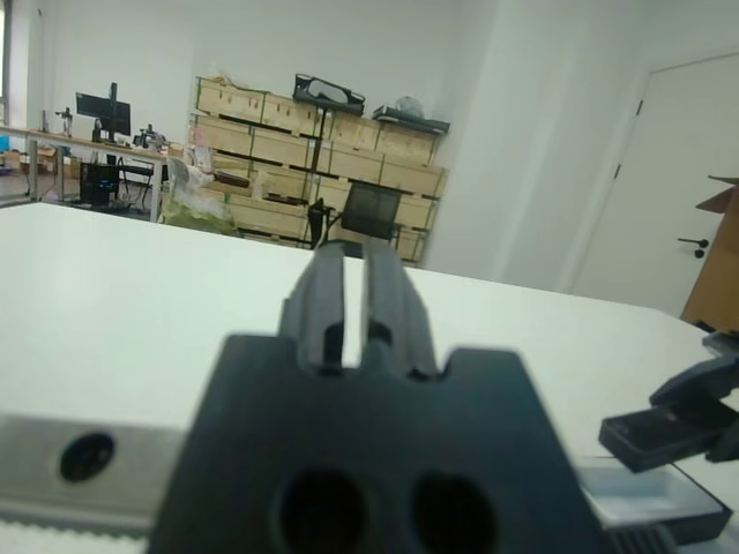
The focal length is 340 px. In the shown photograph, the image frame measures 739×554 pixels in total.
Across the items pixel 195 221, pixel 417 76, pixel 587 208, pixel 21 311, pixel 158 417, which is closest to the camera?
pixel 158 417

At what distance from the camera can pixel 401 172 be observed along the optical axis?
9.831ft

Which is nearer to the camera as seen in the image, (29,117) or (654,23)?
(654,23)

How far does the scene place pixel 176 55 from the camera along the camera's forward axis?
3.284 m

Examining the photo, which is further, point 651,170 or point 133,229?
point 651,170

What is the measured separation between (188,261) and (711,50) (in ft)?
10.585

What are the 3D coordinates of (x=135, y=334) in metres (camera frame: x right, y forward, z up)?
(-0.178, 0.279, -0.046)

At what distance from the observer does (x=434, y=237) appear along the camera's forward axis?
114.93 inches

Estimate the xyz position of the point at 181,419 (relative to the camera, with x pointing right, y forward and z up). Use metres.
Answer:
(-0.100, 0.200, -0.083)

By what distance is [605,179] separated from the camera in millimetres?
2686

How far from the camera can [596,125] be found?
102.90 inches

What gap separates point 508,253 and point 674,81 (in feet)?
5.137

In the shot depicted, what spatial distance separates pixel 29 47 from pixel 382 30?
11.704 ft

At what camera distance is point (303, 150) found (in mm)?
3054

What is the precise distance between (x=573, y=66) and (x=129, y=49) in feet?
13.088

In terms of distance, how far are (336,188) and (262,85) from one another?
131.5cm

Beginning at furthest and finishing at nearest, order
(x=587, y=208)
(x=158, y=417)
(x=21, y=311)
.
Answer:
(x=587, y=208), (x=21, y=311), (x=158, y=417)

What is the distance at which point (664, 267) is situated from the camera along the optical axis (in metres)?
2.118

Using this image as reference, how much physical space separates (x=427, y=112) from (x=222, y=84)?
1.897 metres

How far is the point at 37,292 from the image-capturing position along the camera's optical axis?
0.312 metres

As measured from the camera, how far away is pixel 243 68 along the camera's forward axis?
323.7cm

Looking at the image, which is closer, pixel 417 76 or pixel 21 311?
pixel 21 311

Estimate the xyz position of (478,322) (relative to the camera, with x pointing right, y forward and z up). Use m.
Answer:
(0.179, 0.483, -0.063)
